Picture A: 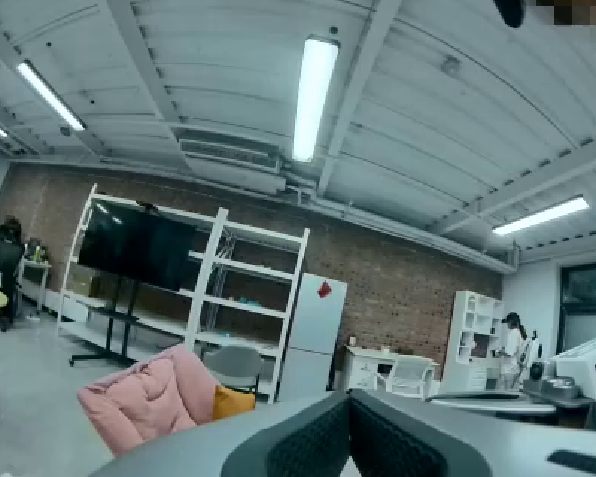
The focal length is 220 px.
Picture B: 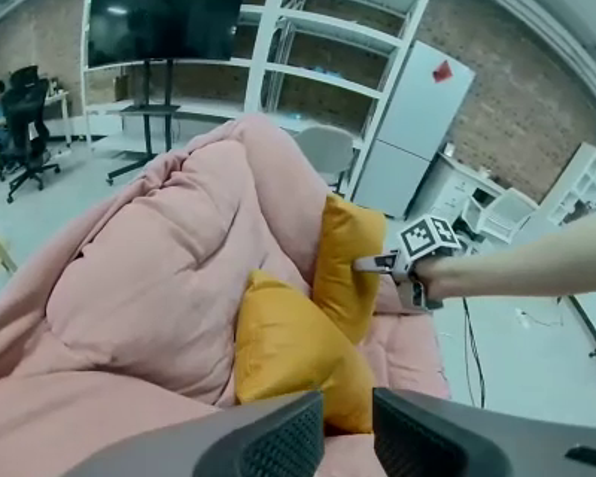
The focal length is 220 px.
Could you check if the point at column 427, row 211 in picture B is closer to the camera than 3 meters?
Yes
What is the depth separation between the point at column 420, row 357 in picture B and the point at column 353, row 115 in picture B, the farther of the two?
1.6 meters
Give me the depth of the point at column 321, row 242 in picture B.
0.5 meters
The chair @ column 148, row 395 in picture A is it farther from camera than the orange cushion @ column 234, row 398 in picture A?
No
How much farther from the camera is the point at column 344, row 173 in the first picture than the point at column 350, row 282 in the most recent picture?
2.4 meters
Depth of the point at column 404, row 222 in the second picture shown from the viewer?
2.1 meters
